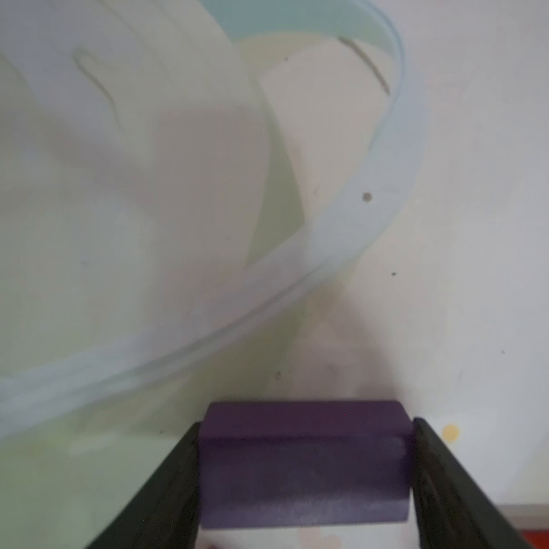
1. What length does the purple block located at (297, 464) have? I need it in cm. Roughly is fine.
6cm
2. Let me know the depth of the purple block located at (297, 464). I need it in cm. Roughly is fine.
8cm
